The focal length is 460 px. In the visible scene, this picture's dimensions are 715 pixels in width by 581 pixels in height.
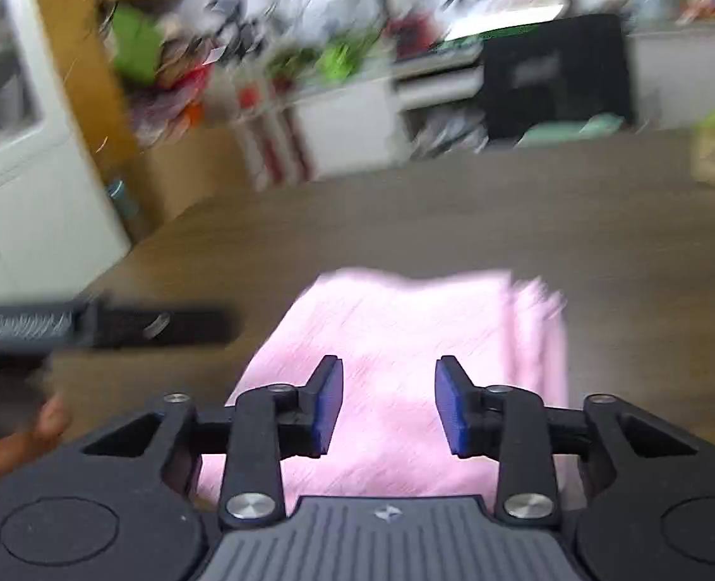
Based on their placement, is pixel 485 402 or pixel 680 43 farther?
pixel 680 43

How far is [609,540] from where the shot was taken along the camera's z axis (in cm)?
4.7

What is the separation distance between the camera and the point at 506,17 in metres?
1.69

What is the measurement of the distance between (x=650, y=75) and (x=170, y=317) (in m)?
1.60

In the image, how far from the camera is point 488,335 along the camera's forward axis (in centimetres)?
25.1

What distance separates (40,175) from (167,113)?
1.10 meters

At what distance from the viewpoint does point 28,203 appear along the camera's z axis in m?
1.12

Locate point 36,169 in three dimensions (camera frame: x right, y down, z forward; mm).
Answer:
(-972, -340, 1138)

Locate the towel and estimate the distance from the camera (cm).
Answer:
(407,326), 28.0 cm

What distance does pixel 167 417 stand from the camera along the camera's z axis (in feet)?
0.27

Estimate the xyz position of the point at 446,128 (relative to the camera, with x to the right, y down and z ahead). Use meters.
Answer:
(0.319, -0.585, 1.610)

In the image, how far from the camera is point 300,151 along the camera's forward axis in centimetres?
181.5

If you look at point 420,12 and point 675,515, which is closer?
point 675,515

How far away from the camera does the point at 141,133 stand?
6.523ft

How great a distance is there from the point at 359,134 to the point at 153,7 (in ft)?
5.35

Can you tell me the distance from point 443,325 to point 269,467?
0.696 feet

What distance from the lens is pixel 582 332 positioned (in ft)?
0.81

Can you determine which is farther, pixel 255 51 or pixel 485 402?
pixel 255 51
